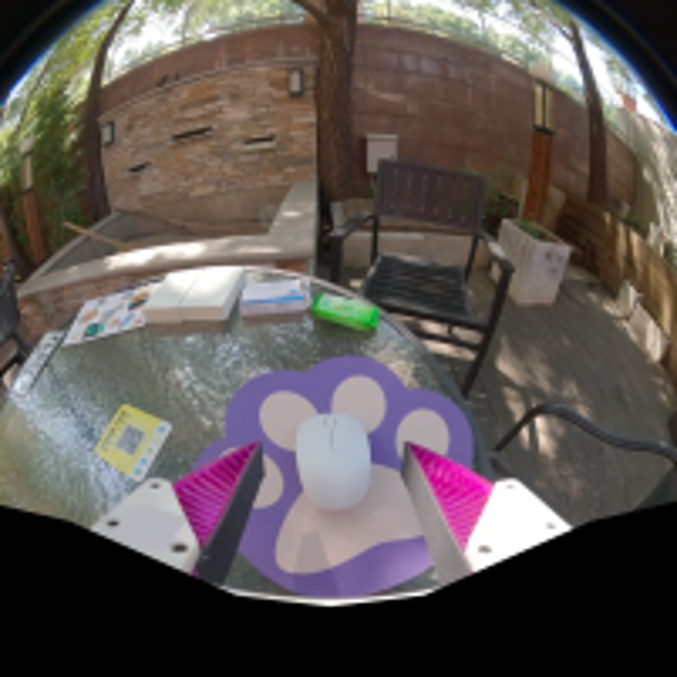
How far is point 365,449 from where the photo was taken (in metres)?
0.228

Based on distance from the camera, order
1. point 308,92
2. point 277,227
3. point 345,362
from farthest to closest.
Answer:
point 308,92
point 277,227
point 345,362

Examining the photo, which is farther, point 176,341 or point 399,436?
point 176,341

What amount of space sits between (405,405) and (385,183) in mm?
1150

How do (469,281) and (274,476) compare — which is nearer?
(274,476)

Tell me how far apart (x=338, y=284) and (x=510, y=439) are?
0.693m

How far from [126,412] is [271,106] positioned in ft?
9.867

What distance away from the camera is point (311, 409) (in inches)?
11.87

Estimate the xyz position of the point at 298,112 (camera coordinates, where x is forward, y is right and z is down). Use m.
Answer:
(2.202, -0.373, -2.185)

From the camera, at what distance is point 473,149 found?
8.535 ft

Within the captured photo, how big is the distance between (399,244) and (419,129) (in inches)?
64.41

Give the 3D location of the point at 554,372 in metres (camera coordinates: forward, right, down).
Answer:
(1.335, 1.232, 0.190)

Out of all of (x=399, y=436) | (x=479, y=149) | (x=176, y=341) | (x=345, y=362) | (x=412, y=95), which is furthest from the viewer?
(x=479, y=149)

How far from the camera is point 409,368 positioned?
34.8 cm

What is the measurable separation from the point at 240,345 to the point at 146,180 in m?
3.412

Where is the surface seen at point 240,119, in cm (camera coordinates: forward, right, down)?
(218.1, -94.7, -217.0)

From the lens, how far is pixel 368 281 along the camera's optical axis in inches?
43.42

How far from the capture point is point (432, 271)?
1.226 m

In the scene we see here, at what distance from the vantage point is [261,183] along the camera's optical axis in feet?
8.766

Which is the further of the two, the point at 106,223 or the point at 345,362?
the point at 106,223

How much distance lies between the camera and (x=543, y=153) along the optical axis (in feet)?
5.236

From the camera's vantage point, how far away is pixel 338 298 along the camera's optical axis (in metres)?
0.426

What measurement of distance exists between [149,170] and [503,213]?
13.089ft
